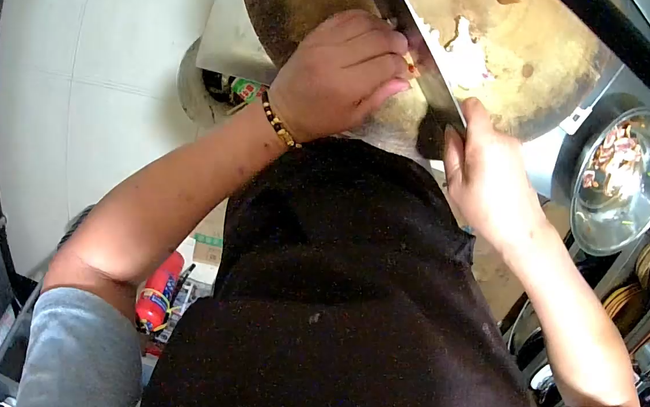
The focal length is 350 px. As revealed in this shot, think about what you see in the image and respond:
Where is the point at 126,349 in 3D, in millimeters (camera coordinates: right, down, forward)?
(-133, 92, 191)

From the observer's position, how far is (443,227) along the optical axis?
31.2cm

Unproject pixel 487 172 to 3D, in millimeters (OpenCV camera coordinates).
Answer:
(118, -25, 238)

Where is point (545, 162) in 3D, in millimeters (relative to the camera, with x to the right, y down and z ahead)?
(340, -71, 469)

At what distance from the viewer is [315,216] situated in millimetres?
334

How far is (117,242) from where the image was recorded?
0.231 metres

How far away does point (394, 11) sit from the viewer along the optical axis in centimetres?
28.4

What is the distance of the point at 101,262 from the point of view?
227 millimetres

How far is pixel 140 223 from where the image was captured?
237 mm

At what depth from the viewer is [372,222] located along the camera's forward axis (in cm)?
32.2

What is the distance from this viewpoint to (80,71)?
3.347 ft

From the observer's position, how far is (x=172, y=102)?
47.43 inches
